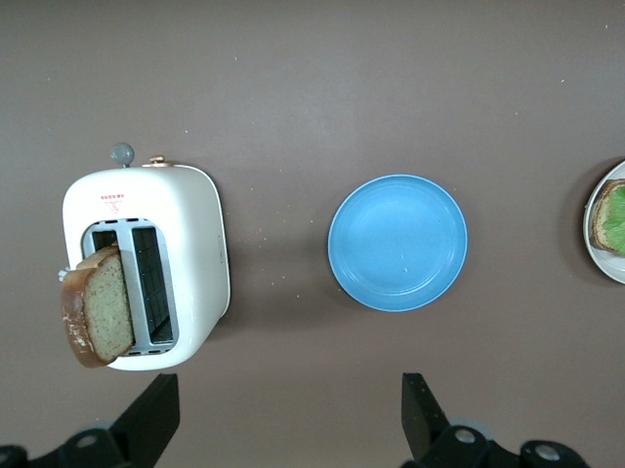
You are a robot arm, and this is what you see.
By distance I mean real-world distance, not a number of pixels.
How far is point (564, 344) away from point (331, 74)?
0.545 m or so.
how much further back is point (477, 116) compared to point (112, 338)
Just about 0.158 m.
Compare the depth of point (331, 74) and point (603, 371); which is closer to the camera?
Point (331, 74) is closer.
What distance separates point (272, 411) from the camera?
Close to 0.604 m.
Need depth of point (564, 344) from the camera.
Roughly 0.591 m from the viewpoint.
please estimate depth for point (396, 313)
It's roughly 0.578 m from the lens.
